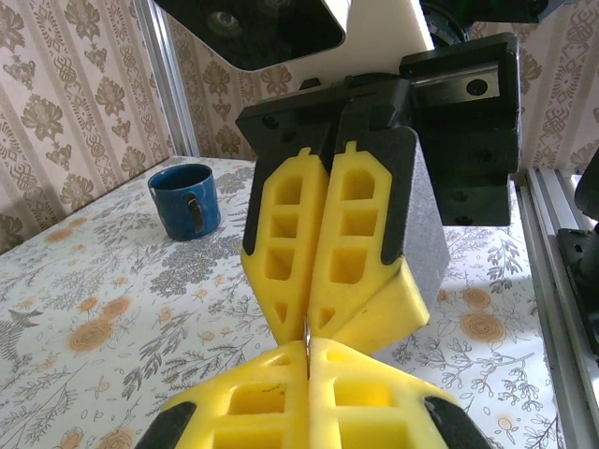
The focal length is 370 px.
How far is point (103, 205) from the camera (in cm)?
65.5
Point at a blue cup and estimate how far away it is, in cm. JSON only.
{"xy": [183, 189], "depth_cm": 47.6}
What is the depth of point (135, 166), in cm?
77.1
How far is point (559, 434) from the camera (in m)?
0.261
